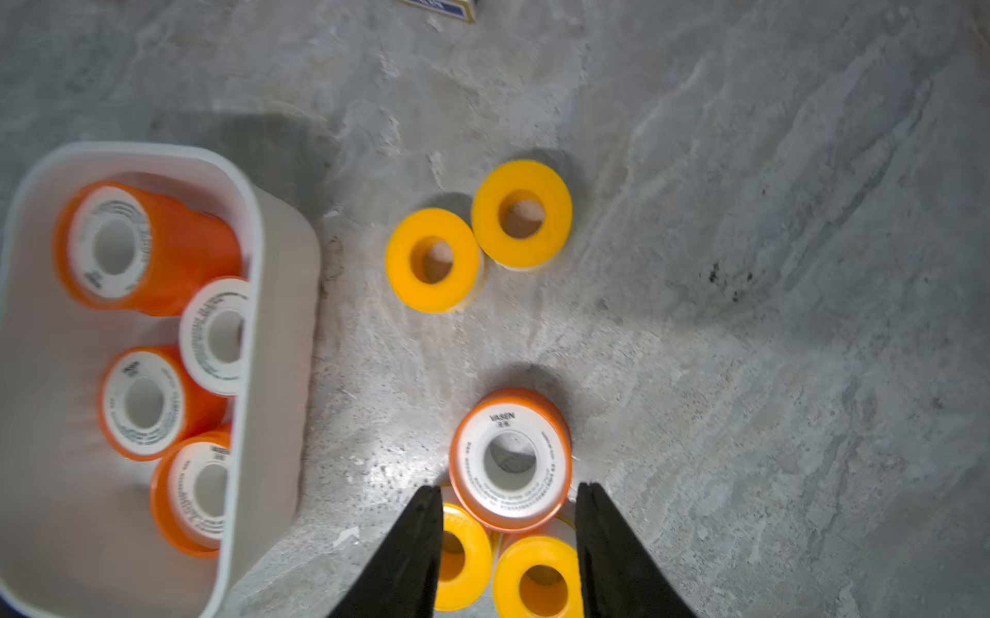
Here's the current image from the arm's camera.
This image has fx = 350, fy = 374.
**If the robot was trying to centre the orange spool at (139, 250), did its aim overshoot to the right?
[A] yes
[B] no**
A

**If the orange spool were dragged vertically to the bottom of the photo, would the bottom-left quarter contain it?
[A] no
[B] yes**
B

